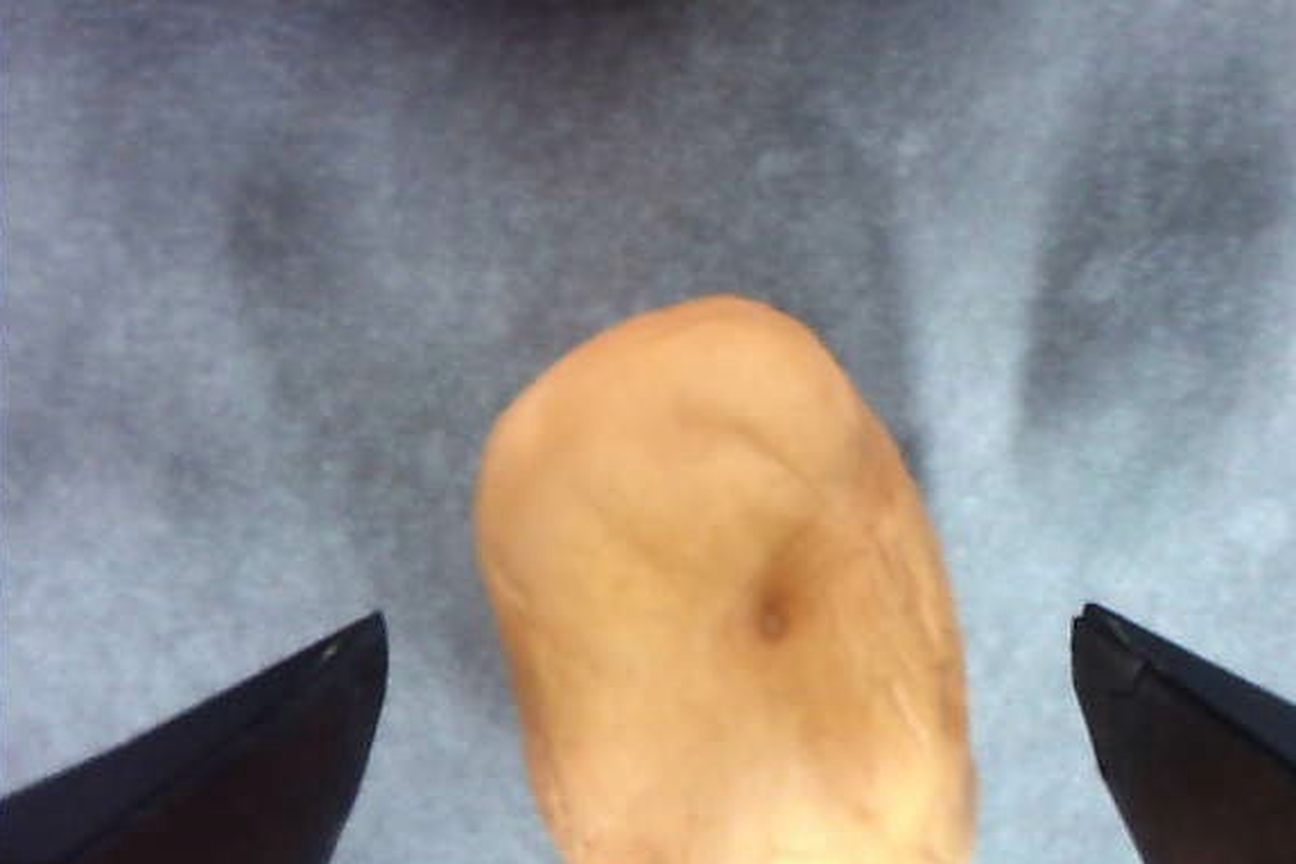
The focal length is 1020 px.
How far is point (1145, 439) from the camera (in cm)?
17.4
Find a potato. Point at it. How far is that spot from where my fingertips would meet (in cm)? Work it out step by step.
Where the fingertips would meet: pixel (733, 644), depth ≈ 13.3 cm
Potato: pixel (733, 625), depth ≈ 11.1 cm
Ahead = object depth − fingertip depth = 11.1 − 13.3 = -2.2 cm
Right of the fingertips ≈ 0.0 cm
Down from the fingertips ≈ -0.6 cm
Distance = √(ahead² + right² + down²) = √((-2.2)² + 0.0² + (-0.6)²) = 2.3 cm
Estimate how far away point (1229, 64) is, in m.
0.164
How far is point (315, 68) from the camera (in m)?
0.146
